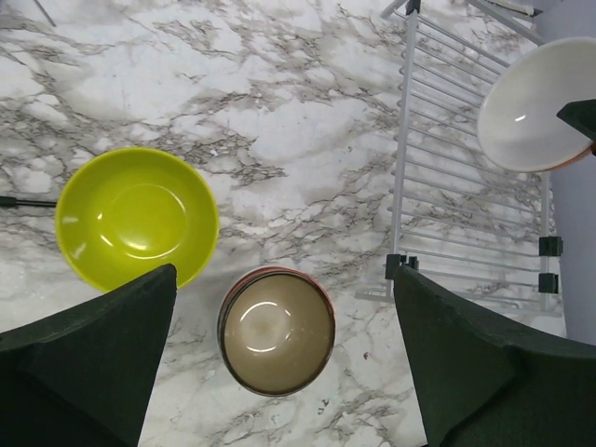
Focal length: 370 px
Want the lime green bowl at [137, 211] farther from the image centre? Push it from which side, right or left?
right

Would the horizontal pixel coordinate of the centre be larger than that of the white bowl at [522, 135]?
no

